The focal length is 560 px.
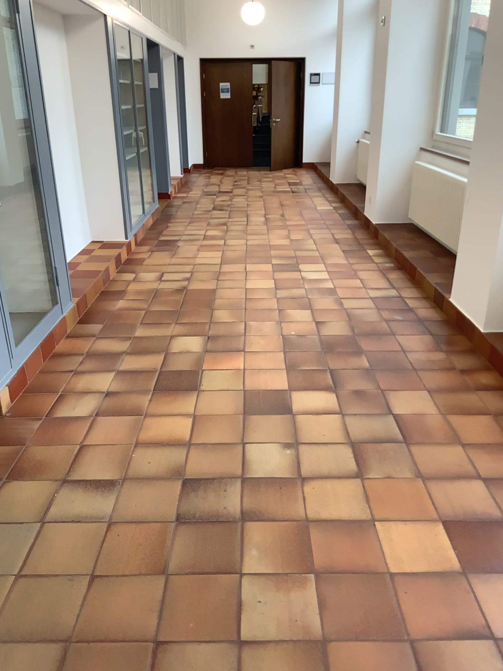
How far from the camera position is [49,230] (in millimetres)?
3651

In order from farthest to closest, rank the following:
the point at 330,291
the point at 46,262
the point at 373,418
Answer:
the point at 330,291
the point at 46,262
the point at 373,418

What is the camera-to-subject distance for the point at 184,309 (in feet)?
13.8

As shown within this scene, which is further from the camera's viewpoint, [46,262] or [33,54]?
[46,262]

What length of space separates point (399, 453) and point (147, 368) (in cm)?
153

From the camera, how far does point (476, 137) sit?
3582 millimetres

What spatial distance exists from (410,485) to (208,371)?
54.0 inches

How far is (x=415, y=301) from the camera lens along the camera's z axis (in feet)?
14.2

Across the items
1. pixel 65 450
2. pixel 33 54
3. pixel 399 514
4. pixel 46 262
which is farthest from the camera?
pixel 46 262

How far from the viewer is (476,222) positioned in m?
3.62

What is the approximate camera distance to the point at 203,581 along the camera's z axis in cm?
186

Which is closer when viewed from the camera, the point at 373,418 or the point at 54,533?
the point at 54,533

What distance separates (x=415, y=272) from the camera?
4978 millimetres

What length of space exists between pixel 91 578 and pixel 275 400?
1.35m

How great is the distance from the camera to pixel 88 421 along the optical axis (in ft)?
9.06

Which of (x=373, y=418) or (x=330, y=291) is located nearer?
(x=373, y=418)

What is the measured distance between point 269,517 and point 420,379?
1.44 metres

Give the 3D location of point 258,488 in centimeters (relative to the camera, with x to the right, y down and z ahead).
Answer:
(3, 62, 230)

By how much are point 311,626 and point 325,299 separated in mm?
2949

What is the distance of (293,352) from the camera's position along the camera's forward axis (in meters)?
3.50

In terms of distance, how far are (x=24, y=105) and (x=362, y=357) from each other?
2542mm

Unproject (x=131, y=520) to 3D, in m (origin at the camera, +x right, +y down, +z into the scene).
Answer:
(-0.45, 0.69, 2.12)

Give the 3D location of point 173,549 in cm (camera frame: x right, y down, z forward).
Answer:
(-27, 75, 198)
